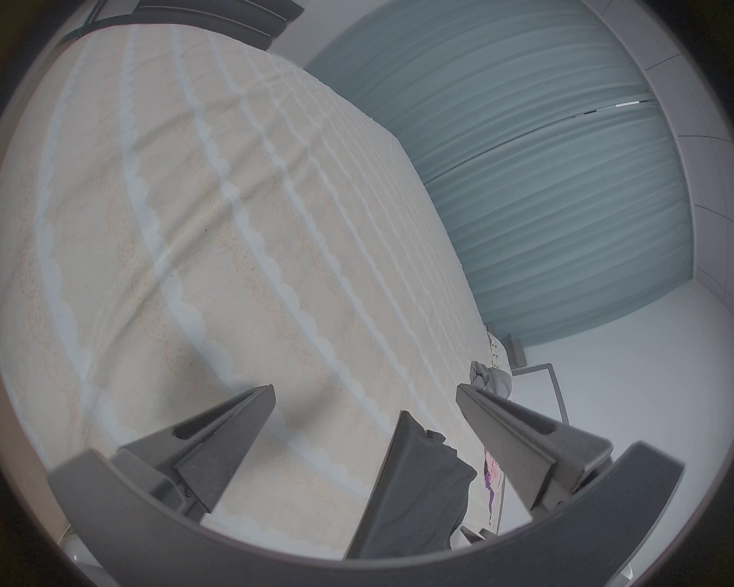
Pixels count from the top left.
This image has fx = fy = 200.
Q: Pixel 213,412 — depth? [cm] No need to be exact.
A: The camera is 6cm from pixel 213,412.
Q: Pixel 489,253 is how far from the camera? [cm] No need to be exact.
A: Roughly 136cm.
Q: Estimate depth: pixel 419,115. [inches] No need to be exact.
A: That's 43in.
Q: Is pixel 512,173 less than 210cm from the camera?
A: Yes.
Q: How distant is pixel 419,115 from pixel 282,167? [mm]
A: Around 1532mm.
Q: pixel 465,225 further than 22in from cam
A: Yes.
